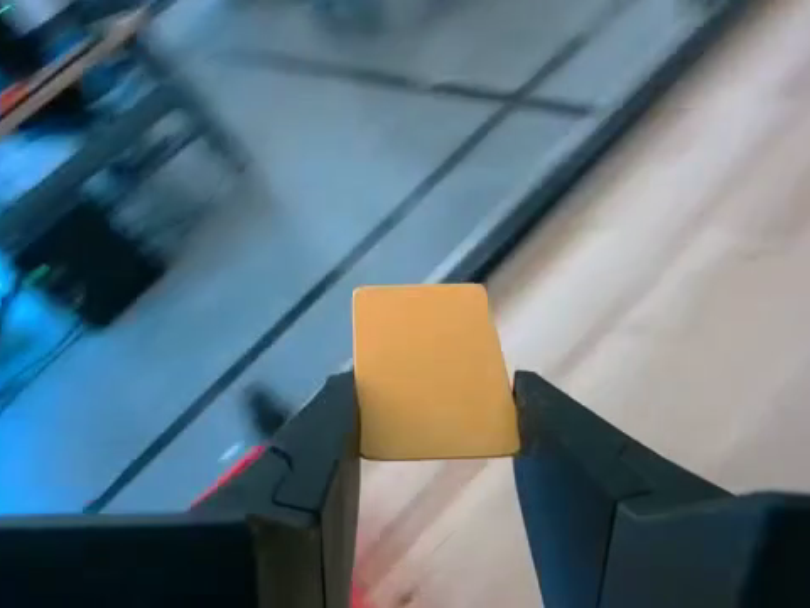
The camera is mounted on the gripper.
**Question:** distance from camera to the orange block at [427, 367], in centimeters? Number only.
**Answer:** 10.4

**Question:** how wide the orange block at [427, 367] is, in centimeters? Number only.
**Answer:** 2.9

